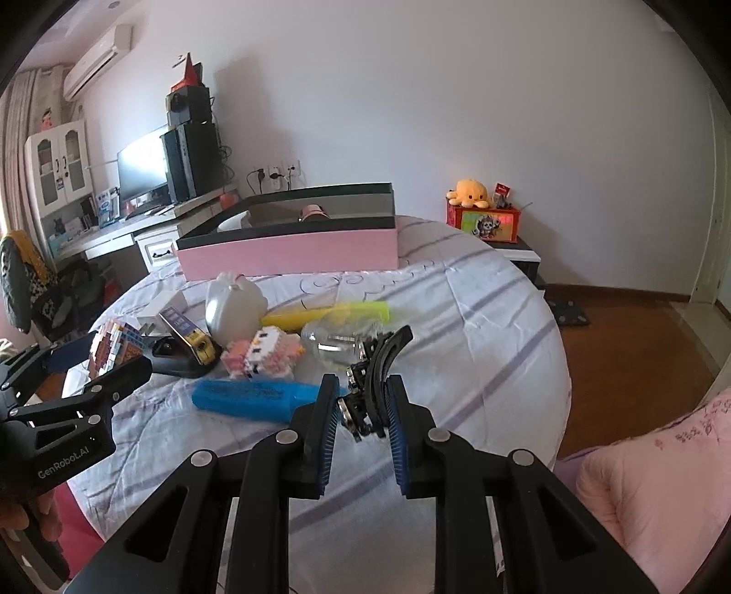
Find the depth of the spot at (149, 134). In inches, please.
39.4 inches, roughly.

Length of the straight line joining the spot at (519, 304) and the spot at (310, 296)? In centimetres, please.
Roughly 19.4 centimetres in a straight line.

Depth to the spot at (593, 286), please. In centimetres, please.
The depth is 140.6 centimetres.

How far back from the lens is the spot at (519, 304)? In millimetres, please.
Somewhere near 224 millimetres.

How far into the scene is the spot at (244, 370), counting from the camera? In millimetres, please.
The depth is 172 millimetres.

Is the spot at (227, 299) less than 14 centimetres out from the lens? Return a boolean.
false

